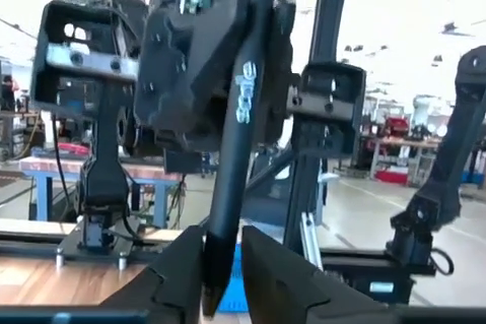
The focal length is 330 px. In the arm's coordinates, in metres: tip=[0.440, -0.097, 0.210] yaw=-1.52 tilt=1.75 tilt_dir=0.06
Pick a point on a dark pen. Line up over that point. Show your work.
Dark pen: pixel (228, 192)
Where the gripper would land: (227, 242)
Gap right in the picture: about -0.002 m
Gap up in the picture: about -0.008 m (as if seen from straight overhead; perspective puts the point's pixel above the landing spot)
Picture right, in the arm's axes = (cos(yaw), sin(yaw)) = (cos(-1.52), sin(-1.52)) = (0.051, -0.999)
Picture up, in the arm's axes = (-sin(yaw), cos(yaw)) = (0.999, 0.051)
Move = gap right * picture right + gap up * picture up = -0.002 * (0.051, -0.999) + (-0.008) * (0.999, 0.051) = (-0.008, 0.002) m
New position = tip + move = (0.440, -0.097) + (-0.008, 0.002) = (0.432, -0.095) m
Distance to move = sqrt((-0.008)^2 + 0.002^2) = 0.008 m
Already lined up (within 0.02 m)? 0.008 < 0.02, so yes
